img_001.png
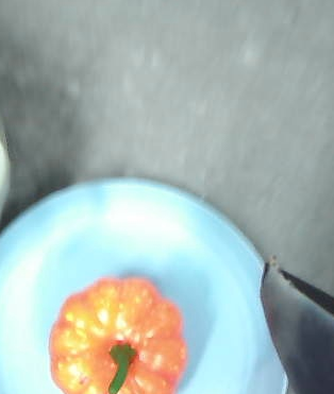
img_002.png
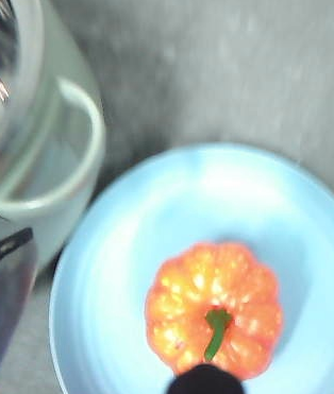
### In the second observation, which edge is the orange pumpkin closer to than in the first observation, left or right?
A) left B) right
B

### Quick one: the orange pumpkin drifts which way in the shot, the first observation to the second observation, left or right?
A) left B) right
B

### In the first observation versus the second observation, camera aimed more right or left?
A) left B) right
B

